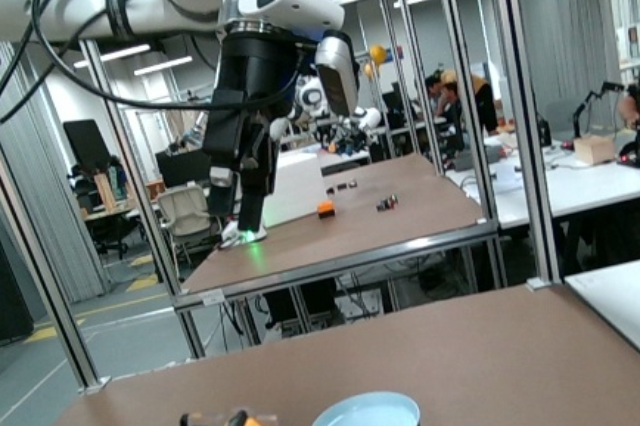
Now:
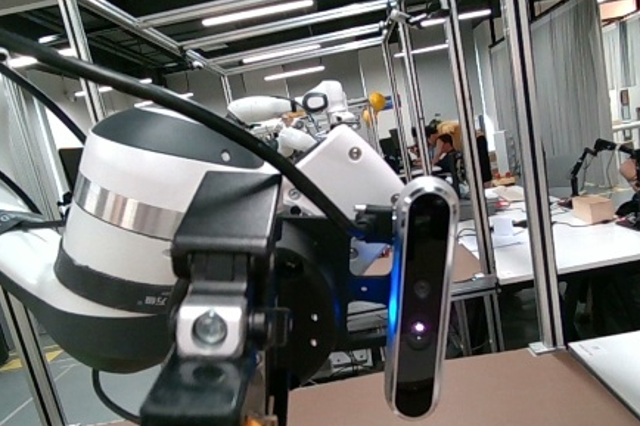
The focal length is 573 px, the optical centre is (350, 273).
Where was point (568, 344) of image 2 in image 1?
[564, 278]
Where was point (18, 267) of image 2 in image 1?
moved
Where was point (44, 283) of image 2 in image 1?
moved
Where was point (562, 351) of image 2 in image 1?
[558, 285]
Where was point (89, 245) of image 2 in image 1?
moved
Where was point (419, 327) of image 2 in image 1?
moved
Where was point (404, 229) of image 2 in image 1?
moved
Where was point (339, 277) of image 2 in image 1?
moved
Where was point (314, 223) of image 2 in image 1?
moved
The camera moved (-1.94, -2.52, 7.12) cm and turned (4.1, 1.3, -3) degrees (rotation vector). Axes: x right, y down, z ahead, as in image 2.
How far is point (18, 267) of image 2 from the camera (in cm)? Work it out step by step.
Match in image 1: it moved, so can't triangulate
Depth by eye ≈ 32.5 cm
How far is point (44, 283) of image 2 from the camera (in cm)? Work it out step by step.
Match in image 1: it moved, so can't triangulate
Depth by eye ≈ 30.3 cm
